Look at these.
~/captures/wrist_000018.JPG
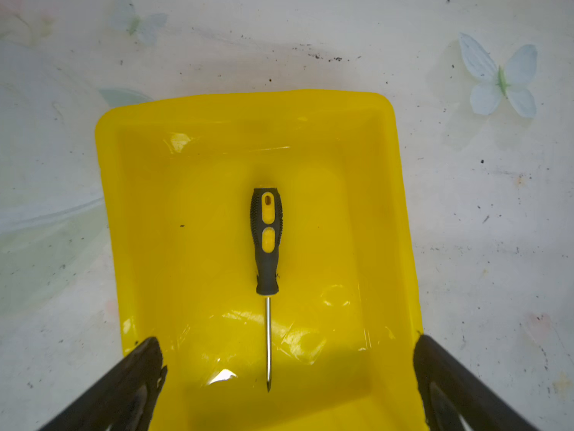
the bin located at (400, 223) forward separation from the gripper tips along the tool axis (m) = 0.086
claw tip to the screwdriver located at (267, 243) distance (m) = 0.112
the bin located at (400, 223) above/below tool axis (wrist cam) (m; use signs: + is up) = 0.002
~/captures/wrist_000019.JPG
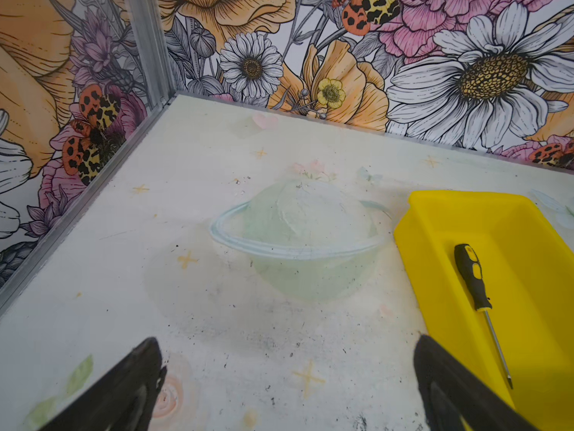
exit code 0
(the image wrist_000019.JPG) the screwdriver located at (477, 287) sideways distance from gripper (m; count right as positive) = 0.237
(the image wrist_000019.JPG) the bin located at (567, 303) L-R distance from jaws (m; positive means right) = 0.326
